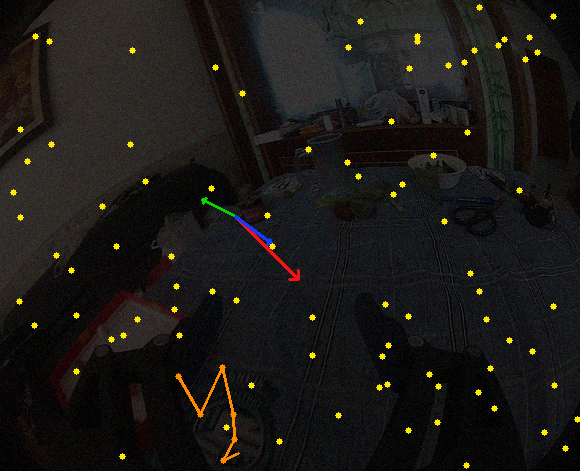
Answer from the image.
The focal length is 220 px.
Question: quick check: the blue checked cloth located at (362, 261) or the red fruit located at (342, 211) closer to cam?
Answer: the blue checked cloth

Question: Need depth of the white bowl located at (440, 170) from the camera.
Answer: approx. 39.5cm

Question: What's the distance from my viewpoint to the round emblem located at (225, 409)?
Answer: approx. 17.6cm

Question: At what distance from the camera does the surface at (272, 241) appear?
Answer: approx. 42.3cm

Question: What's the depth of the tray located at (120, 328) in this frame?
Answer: approx. 29.7cm

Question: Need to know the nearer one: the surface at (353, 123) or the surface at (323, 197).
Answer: the surface at (323, 197)

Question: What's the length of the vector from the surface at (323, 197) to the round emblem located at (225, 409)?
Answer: approx. 46.0cm

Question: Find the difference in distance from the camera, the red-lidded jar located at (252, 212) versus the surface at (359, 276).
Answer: approx. 21.9cm

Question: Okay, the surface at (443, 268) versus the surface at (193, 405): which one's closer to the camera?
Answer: the surface at (193, 405)

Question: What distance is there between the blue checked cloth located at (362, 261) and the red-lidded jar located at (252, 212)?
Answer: approx. 28.9cm

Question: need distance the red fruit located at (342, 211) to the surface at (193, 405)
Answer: approx. 39.6cm

